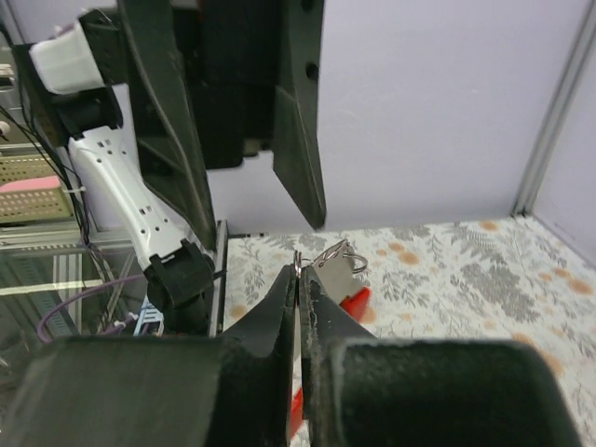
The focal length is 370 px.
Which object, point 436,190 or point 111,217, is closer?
point 111,217

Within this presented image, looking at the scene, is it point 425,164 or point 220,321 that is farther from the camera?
point 425,164

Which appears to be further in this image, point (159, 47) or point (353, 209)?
point (353, 209)

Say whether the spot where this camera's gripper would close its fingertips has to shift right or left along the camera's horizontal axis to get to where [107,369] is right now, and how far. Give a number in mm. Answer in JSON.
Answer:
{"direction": "left", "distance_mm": 17}

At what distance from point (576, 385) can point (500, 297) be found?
170mm

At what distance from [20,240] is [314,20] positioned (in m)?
0.87

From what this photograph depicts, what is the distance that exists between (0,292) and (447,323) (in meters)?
0.79

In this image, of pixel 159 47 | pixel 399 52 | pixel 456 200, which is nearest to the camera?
pixel 159 47

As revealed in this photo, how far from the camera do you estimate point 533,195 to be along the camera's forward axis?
0.87m

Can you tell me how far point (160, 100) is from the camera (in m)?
0.15

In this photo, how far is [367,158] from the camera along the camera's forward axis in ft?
2.61

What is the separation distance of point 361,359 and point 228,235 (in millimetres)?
836

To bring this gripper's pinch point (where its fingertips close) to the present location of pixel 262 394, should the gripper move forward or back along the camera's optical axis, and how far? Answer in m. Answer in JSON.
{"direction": "back", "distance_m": 0.098}

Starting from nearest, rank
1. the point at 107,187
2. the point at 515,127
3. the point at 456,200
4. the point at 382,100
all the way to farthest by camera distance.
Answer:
the point at 107,187, the point at 382,100, the point at 515,127, the point at 456,200

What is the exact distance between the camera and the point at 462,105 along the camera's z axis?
0.75 metres

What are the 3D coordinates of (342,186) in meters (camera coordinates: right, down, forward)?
(0.093, -0.093, 0.826)

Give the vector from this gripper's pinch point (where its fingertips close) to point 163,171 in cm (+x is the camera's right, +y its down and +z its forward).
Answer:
(-7.2, -4.8, 4.3)

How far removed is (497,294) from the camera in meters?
0.64

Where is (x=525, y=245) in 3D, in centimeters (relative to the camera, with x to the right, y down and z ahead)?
(47.1, 3.7, 75.8)

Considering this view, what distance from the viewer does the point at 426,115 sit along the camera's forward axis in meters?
0.76

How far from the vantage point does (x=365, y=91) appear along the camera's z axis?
2.343 feet

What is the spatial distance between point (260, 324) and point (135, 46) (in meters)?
0.13

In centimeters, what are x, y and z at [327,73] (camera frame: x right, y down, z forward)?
(4.9, -29.3, 68.7)

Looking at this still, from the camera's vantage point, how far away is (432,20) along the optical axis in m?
0.66

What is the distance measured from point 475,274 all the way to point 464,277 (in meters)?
0.02

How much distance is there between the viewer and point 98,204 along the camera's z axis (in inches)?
30.43

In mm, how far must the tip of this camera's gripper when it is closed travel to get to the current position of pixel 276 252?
595
